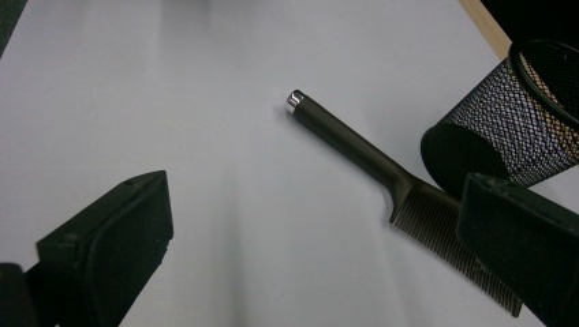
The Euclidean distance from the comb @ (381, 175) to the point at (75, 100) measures 22.1 centimeters.
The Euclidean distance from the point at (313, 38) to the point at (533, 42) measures 17.9 centimeters.
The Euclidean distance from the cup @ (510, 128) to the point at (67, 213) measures 26.7 centimeters.
